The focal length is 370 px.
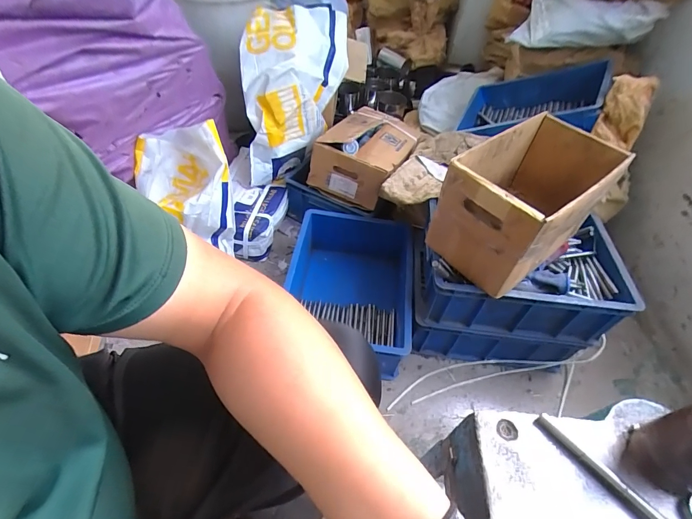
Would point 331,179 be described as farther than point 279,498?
Yes

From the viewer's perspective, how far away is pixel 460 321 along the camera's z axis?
789 millimetres

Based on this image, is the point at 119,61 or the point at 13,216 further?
the point at 119,61

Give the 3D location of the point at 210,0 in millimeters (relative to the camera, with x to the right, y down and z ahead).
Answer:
(-430, -823, 1164)

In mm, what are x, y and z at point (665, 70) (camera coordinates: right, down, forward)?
(894, -528, 1026)

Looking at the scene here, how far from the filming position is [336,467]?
253mm

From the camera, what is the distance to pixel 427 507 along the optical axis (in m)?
0.235

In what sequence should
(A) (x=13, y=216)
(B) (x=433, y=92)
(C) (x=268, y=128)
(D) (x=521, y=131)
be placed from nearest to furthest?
(A) (x=13, y=216), (D) (x=521, y=131), (C) (x=268, y=128), (B) (x=433, y=92)

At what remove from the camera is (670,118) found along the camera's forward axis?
3.347 ft

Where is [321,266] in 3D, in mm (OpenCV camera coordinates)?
(-70, 21, 1071)

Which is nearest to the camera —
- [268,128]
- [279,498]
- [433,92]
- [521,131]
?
[279,498]

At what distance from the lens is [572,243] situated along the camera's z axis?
33.57 inches

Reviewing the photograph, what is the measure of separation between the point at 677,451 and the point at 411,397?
539mm

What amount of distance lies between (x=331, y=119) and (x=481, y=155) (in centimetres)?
70.2

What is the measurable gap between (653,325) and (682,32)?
0.810 metres

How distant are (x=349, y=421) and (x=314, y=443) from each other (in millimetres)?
29

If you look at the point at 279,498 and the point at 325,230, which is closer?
the point at 279,498

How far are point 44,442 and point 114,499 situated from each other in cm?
11.2

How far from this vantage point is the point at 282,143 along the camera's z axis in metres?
1.020

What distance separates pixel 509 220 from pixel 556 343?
1.299 feet

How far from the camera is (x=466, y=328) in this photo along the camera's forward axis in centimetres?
80.0

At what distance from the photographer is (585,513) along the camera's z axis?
13.35 inches

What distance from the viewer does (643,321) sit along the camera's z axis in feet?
3.455
